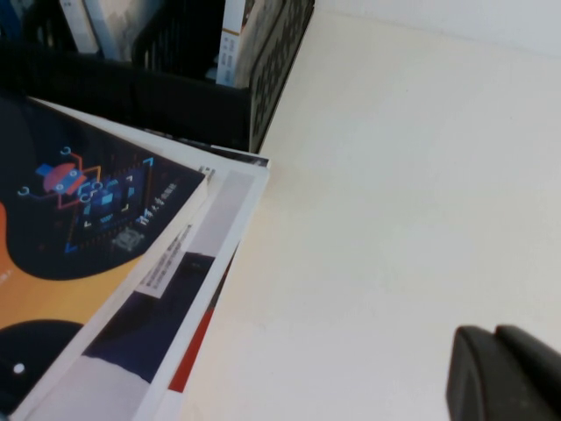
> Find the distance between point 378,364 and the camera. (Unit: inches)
13.9 in
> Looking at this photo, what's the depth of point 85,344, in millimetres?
283 mm
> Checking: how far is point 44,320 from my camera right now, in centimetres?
27.9 cm
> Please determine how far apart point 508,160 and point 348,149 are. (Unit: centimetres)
14.5 cm
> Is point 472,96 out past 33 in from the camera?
no
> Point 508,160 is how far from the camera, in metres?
0.481 m
